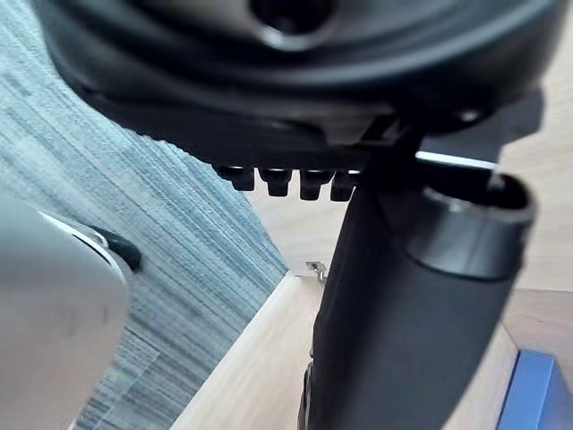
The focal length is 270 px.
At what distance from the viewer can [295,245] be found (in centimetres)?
56.0

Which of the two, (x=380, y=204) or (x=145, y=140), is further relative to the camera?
(x=145, y=140)

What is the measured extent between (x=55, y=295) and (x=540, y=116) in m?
0.217

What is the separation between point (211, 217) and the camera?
1.983ft

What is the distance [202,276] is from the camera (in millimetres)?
583

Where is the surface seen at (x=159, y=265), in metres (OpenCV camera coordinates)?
(-0.279, 0.076, 0.541)

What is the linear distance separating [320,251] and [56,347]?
402 millimetres

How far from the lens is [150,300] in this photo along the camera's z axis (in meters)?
0.528

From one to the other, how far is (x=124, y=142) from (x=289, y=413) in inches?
26.08

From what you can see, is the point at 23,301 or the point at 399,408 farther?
the point at 23,301

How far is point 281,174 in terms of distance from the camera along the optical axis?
0.112 metres

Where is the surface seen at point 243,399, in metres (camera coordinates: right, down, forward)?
(-0.109, 0.347, 0.542)

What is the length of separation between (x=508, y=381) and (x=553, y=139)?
12.03 inches

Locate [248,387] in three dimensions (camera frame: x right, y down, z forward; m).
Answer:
(-0.101, 0.329, 0.550)

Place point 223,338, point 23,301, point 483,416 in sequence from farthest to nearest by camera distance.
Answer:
point 223,338
point 483,416
point 23,301

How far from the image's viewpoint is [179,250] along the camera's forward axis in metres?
0.563

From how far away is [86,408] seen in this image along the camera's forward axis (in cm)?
46.1

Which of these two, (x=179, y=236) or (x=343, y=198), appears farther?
(x=179, y=236)

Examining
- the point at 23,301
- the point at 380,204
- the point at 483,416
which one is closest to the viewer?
the point at 380,204

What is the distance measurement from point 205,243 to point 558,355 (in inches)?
23.58

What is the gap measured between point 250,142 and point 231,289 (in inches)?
23.43

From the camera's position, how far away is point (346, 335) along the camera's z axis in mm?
53

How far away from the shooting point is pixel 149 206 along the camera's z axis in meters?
0.539
